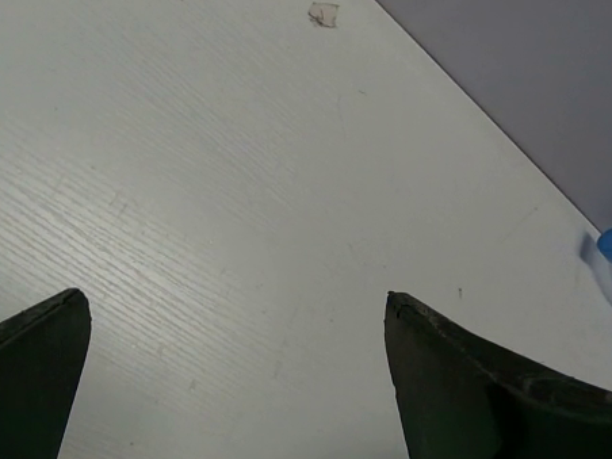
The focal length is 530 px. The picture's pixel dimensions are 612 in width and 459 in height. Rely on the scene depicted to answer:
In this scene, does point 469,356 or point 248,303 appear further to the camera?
point 248,303

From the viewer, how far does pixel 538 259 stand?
549 millimetres

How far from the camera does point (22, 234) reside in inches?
11.74

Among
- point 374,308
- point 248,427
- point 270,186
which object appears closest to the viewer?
point 248,427

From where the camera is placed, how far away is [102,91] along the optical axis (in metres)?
0.333

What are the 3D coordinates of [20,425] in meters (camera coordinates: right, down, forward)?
(-0.057, 0.040, 0.101)

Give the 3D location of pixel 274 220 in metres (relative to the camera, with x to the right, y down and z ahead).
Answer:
(-0.024, -0.007, 0.392)

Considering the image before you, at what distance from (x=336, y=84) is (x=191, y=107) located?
129 mm

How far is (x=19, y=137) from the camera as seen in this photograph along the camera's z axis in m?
0.303

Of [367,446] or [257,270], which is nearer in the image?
[257,270]

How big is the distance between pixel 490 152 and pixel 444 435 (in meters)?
0.463

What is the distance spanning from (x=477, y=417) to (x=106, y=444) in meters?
0.286

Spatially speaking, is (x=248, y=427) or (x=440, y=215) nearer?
(x=248, y=427)

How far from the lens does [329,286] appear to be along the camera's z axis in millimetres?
412

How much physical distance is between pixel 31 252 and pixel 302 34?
0.261 meters

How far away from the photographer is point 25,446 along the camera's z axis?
10.2 centimetres

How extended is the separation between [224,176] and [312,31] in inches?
5.73

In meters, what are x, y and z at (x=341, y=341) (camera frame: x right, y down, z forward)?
(0.027, 0.087, 0.413)

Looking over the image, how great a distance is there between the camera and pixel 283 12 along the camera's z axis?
41.5 centimetres

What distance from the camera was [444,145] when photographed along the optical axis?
0.494 m

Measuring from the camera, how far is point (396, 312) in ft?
0.466

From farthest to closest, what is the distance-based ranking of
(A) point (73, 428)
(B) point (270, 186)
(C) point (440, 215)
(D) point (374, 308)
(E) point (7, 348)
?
(C) point (440, 215), (D) point (374, 308), (B) point (270, 186), (A) point (73, 428), (E) point (7, 348)

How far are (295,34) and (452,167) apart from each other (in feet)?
0.613
